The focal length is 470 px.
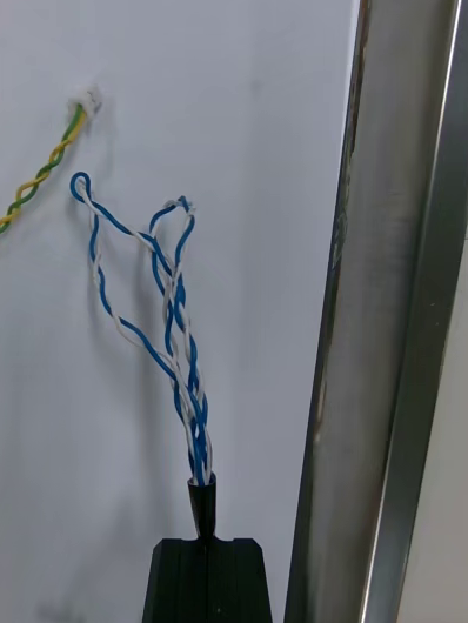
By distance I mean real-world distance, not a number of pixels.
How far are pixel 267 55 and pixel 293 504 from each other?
130 mm

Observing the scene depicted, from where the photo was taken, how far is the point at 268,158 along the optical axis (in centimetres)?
12.4

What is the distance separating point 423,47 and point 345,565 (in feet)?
0.434

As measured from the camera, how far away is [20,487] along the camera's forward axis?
12.7cm

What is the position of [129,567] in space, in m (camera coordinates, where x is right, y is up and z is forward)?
(-0.032, -0.080, 0.140)

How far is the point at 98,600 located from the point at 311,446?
83mm

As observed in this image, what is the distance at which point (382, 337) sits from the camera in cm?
11.9

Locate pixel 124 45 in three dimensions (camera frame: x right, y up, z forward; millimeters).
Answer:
(-26, 64, 111)

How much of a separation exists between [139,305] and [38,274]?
0.089ft

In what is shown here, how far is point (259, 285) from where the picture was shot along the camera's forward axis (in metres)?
0.130

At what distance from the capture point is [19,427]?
12.4 centimetres

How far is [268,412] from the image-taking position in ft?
0.455

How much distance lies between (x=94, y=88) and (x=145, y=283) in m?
0.049

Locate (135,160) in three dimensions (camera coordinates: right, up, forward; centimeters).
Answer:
(-2.5, 3.8, 11.7)

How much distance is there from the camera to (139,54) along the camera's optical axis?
0.367 feet

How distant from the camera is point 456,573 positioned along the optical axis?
0.564ft

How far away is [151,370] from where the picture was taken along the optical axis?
0.422ft

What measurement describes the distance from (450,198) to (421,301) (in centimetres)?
2.3
